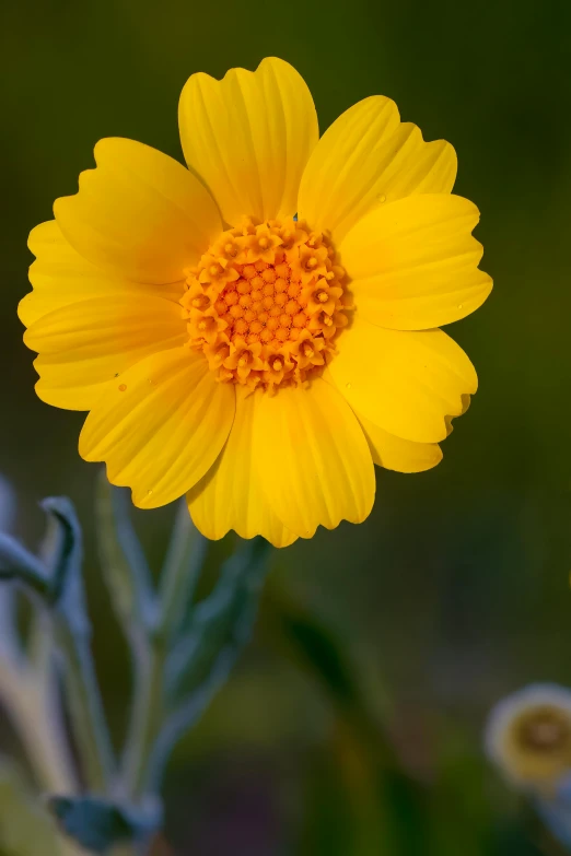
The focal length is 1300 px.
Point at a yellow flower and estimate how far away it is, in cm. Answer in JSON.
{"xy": [259, 305], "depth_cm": 12.3}
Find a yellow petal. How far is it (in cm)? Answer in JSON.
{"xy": [248, 138], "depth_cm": 11.9}
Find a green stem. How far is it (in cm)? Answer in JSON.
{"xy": [159, 649], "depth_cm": 14.1}
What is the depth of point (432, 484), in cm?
18.5
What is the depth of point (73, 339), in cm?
11.6
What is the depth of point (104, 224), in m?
0.12
